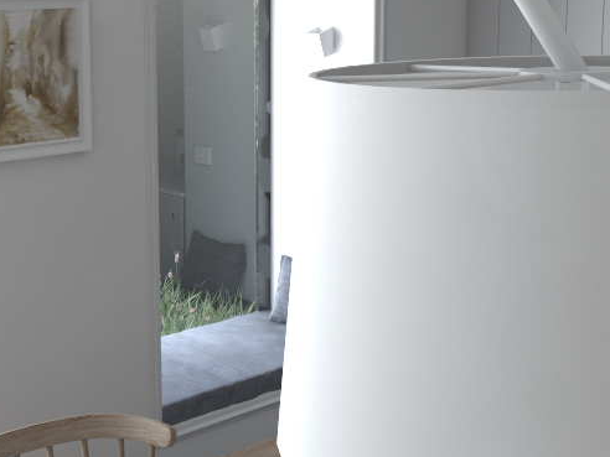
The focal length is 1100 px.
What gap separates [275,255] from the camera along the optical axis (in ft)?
15.6

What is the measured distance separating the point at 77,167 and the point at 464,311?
2754 mm

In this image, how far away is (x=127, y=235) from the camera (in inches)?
137

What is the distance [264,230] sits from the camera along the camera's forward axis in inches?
186

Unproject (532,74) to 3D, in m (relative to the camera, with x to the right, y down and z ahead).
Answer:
(0.16, -0.11, 0.80)

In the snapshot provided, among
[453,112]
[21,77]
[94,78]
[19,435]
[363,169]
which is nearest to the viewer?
[453,112]

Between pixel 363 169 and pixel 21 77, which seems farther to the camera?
pixel 21 77

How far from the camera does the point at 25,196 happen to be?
3.19 metres

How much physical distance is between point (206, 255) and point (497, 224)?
3907 millimetres

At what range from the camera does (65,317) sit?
3.37m

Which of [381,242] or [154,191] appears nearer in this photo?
[381,242]

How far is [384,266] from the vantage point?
710 millimetres

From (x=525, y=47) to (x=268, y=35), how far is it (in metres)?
1.04

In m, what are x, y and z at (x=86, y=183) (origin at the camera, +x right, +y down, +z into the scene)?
(-0.67, -0.14, 3.34)

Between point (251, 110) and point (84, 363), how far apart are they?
1.53 metres

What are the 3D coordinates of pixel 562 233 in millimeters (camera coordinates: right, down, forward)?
(148, 2, 649)

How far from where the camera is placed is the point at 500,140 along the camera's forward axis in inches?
25.8

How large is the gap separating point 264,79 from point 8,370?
1.85 metres

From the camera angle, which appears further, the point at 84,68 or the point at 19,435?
the point at 84,68

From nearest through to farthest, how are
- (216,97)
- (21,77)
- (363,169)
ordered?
1. (363,169)
2. (21,77)
3. (216,97)

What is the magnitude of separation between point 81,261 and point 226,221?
127cm

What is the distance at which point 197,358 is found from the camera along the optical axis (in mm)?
4132

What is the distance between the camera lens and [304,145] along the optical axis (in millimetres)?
817
